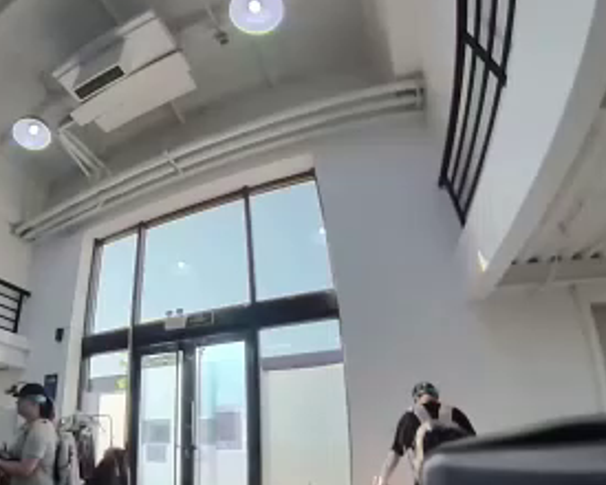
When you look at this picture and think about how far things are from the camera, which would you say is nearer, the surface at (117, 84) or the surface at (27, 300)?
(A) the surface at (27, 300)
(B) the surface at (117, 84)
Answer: (B) the surface at (117, 84)
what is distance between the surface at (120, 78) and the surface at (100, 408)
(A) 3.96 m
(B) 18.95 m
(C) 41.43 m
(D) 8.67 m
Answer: (A) 3.96 m
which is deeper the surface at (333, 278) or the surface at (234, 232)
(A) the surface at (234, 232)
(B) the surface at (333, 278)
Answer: (A) the surface at (234, 232)
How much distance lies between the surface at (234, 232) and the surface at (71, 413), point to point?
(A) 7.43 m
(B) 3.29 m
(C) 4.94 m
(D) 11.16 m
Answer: (B) 3.29 m
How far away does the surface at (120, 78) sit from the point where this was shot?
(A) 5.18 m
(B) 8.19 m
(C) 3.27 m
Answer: (C) 3.27 m
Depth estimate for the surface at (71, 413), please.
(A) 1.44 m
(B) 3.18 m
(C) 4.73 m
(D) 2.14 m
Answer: (B) 3.18 m
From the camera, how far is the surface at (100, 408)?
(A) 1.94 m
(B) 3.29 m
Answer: (B) 3.29 m
